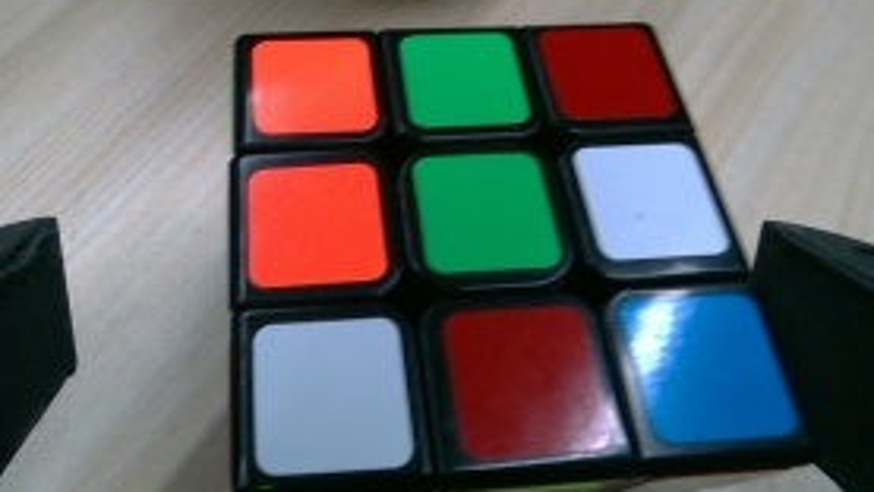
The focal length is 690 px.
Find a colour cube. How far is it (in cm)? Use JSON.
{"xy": [506, 357], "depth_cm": 6.5}
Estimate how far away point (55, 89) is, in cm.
15.4
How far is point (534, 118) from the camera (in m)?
0.075
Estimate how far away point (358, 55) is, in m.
0.079
